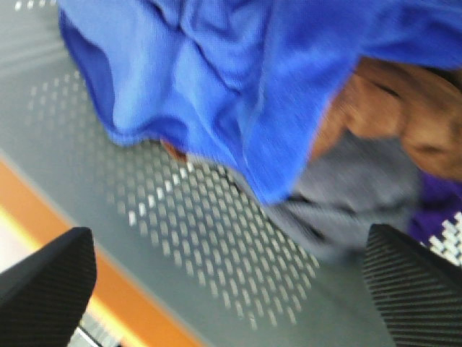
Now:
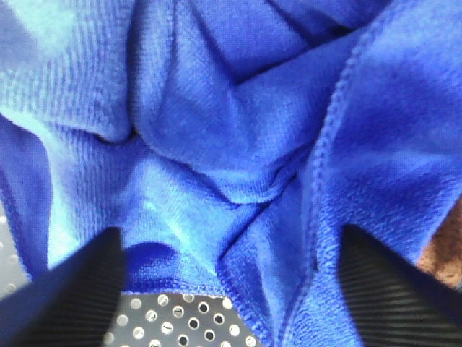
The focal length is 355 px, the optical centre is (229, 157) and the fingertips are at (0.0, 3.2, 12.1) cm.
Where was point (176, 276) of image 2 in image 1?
[186, 139]
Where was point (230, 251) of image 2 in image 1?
[222, 115]
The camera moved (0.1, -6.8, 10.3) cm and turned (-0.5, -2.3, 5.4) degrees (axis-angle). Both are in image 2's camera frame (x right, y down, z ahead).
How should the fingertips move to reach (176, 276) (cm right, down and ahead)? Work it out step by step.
Match in image 1: (186, 139)
Lens distortion: small
Without the rotation = (186, 139) rotated by (0.5, 2.3, -5.4) degrees = (199, 139)
Shift in y = 139 - 276 = -137 px
Pixels from centre = 139 - 157 = -18 px
Depth = (focal length * move down - pixels from centre * move ahead) / shift = (355 * (-6.8) - (-18) * 10.3) / (-137) = (-2414 - (-185.4)) / (-137) = -2228.6 / (-137) = 16.3 cm
Right of the camera = (x - centre x) * depth / focal length = (176 - 229) * 16.3 / 355 = -2.4 cm
Down from the camera = (y - centre y) * depth / focal length = (276 - 157) * 16.3 / 355 = 5.5 cm
Offset = (right, down, depth) - fingertips = (-2.4, 5.5, 16.3) - (0.0, 3.2, 12.1) = (-2.4, 2.3, 4.2) cm
Between the fingers? no
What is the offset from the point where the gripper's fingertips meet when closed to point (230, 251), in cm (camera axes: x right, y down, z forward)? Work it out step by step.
Match in image 1: (222, 115)
Lens distortion: small
Without the rotation = (222, 115) rotated by (0.5, 2.3, -5.4) degrees = (232, 112)
Shift in y = 112 - 251 = -139 px
Pixels from centre = 112 - 157 = -45 px
Depth = (focal length * move down - pixels from centre * move ahead) / shift = (355 * (-6.8) - (-45) * 10.3) / (-139) = (-2414 - (-463.5)) / (-139) = -1950.5 / (-139) = 14.0 cm
Right of the camera = (x - centre x) * depth / focal length = (230 - 229) * 14.0 / 355 = 0.0 cm
Down from the camera = (y - centre y) * depth / focal length = (251 - 157) * 14.0 / 355 = 3.7 cm
Offset = (right, down, depth) - fingertips = (0.0, 3.7, 14.0) - (0.0, 3.2, 12.1) = (0.0, 0.5, 1.9) cm
Between the fingers? no
